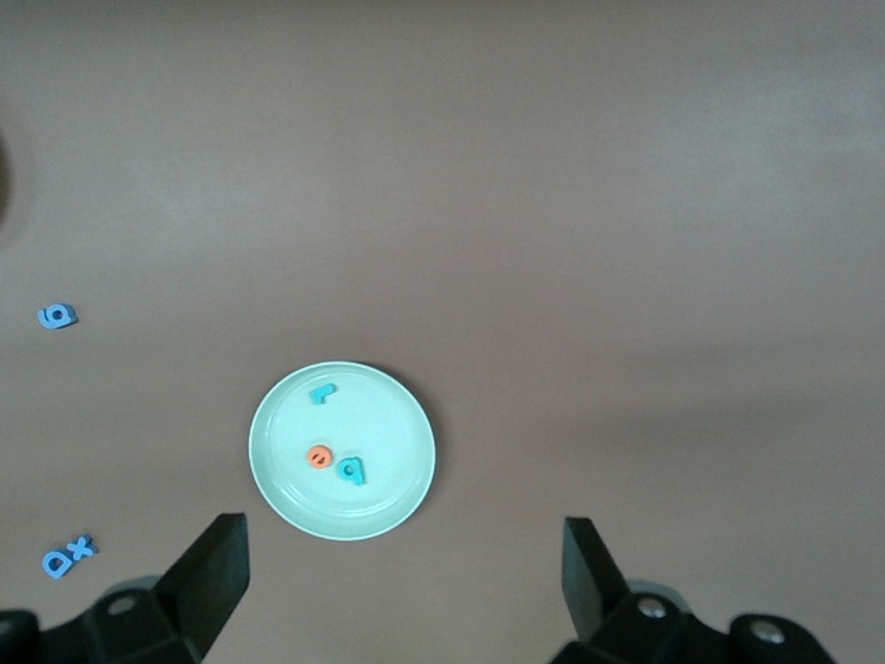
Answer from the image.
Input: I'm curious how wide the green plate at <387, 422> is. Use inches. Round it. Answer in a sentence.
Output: The true width of the green plate at <387, 422> is 8 inches.
